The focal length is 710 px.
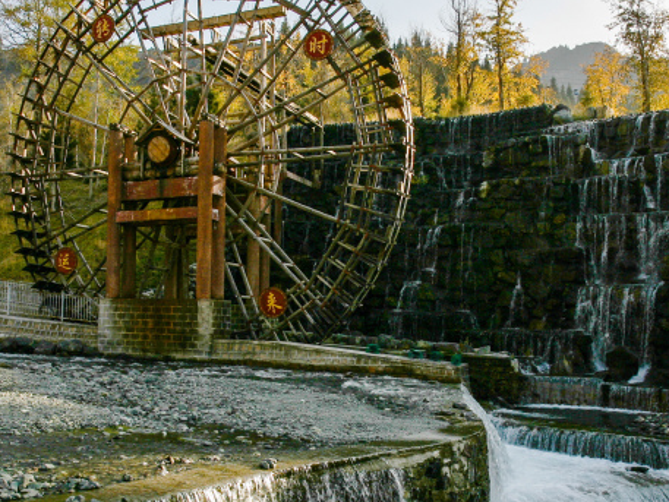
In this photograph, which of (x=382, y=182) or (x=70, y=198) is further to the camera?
(x=70, y=198)

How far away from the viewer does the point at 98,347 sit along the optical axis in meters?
15.4

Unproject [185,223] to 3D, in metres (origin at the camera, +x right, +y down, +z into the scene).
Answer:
(-3.35, -0.57, 16.20)

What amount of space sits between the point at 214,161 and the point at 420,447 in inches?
418

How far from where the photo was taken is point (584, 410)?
13027 millimetres

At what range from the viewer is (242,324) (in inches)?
721

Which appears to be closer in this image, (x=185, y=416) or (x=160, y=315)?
(x=185, y=416)

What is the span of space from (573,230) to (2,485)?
624 inches

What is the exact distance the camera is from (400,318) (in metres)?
19.7

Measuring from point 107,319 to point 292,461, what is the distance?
434 inches

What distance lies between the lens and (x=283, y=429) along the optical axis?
705cm

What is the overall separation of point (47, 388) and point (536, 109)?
55.2 feet

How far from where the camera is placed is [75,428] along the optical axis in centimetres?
690

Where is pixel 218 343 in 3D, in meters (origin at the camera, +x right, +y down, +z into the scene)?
(-2.33, 1.89, 14.27)

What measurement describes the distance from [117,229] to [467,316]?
29.8ft

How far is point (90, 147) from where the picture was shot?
34693 mm

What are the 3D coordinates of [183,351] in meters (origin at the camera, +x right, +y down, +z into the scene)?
(-3.09, 2.10, 14.49)

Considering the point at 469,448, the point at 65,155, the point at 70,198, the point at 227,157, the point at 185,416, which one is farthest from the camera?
the point at 70,198

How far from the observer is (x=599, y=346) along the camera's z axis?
1541 cm

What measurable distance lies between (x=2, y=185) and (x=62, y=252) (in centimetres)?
1710

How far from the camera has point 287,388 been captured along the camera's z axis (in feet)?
34.8

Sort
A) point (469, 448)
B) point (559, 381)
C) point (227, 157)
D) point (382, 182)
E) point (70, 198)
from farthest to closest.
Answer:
1. point (70, 198)
2. point (382, 182)
3. point (227, 157)
4. point (559, 381)
5. point (469, 448)

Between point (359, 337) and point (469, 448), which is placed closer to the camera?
point (469, 448)
